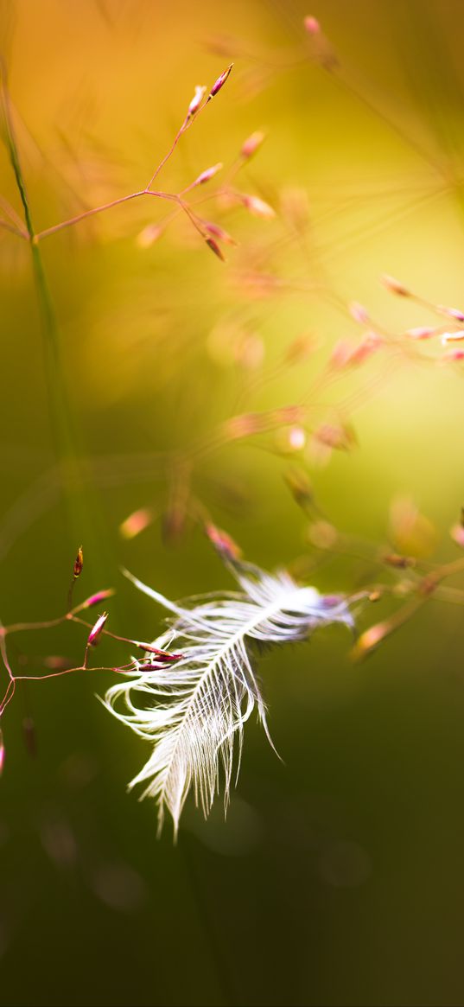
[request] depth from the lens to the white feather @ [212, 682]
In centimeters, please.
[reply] The depth is 8.2 cm.
